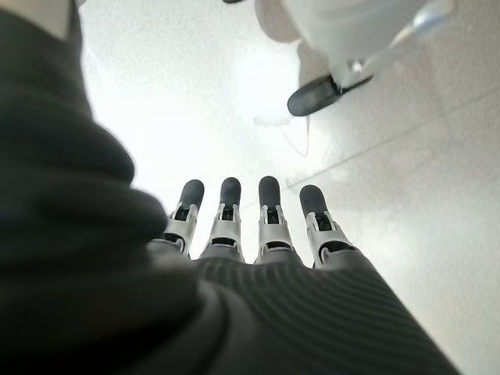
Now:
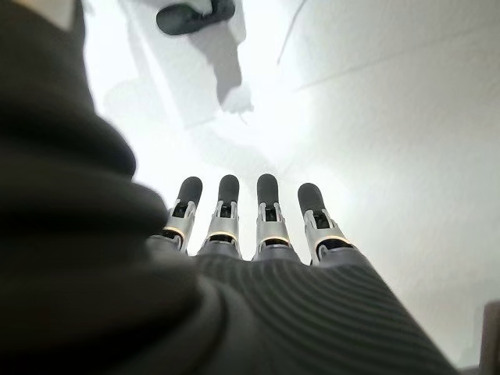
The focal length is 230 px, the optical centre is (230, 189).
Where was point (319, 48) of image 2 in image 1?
[331, 140]
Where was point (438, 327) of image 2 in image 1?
out of view
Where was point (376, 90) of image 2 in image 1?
[406, 169]
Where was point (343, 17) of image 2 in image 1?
[350, 107]
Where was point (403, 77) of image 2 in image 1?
[435, 151]
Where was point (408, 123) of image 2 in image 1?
[454, 197]
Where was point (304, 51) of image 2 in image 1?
[315, 146]
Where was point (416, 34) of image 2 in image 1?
[440, 106]
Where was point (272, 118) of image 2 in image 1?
[295, 210]
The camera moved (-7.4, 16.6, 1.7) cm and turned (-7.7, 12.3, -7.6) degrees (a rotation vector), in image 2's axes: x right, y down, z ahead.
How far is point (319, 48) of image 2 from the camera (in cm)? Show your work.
Same point in image 1: (331, 140)
Lens distortion: small
With the camera's turn undone = (331, 140) rotated by (7.7, -12.3, 7.6) degrees = (286, 122)
Disparity in y = 122 - 48 = 74 px
Pixels from centre = 122 - 189 = -67 px
Depth = (focal length · move down - pixels from centre · move ahead) / disparity = (230 · 16.6 - (-67) · 1.7) / 74 = (3818 - (-113.9)) / 74 = 3931.9 / 74 = 53.1 cm
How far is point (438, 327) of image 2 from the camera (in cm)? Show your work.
Same point in image 1: out of view, so can't triangulate
Estimated depth ≈ 72.5 cm
